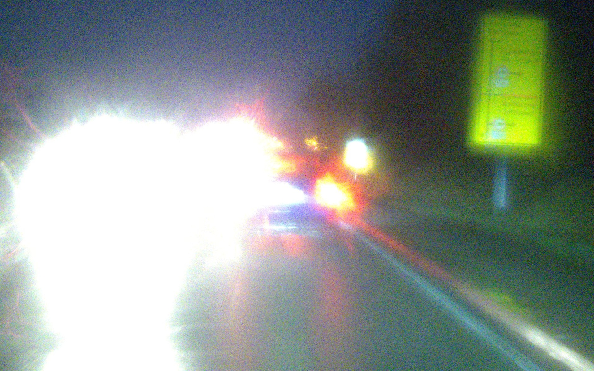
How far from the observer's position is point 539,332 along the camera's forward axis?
361 inches

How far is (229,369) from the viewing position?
7808mm

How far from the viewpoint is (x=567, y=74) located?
28353 mm

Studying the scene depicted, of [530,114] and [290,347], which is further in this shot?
[530,114]

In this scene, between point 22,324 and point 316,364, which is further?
point 22,324

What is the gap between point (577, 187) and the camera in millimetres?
25114

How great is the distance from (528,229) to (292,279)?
36.2ft

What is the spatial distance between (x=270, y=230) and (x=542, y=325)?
7.73m

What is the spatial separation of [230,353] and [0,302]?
382cm

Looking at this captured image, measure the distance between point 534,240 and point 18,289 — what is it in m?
11.9

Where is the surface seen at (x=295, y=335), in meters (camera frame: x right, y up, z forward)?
(0.01, -1.35, 9.38)

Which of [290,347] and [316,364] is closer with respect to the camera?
[316,364]

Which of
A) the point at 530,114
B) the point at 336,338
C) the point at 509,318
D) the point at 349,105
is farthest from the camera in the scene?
the point at 349,105

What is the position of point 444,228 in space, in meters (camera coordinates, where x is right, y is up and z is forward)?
(4.07, -1.26, 28.82)

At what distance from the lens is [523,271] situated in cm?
1404

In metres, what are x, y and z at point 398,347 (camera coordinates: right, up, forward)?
(0.86, -1.38, 8.84)

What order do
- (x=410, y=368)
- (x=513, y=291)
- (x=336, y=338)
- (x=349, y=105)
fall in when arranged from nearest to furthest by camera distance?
(x=410, y=368), (x=336, y=338), (x=513, y=291), (x=349, y=105)

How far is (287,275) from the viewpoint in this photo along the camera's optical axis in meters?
14.2

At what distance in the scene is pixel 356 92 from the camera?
2513 inches

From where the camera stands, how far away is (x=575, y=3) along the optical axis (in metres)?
28.1

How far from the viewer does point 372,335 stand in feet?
30.7

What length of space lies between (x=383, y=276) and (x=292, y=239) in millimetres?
2654

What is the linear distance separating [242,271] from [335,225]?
1.63 metres
